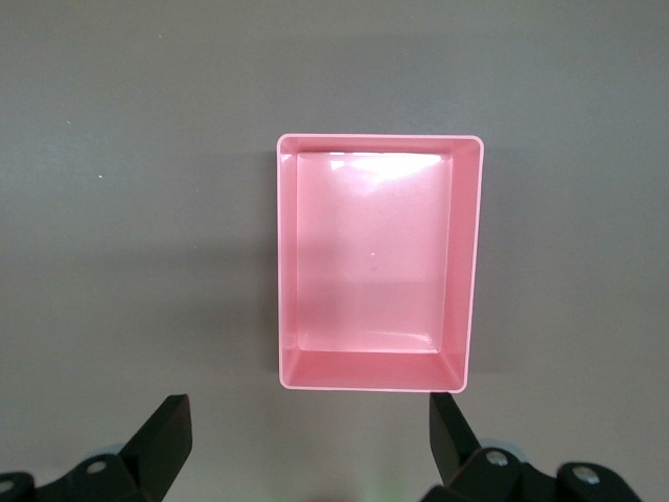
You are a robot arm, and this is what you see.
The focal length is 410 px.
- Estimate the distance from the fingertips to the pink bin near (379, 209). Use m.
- 0.440 meters
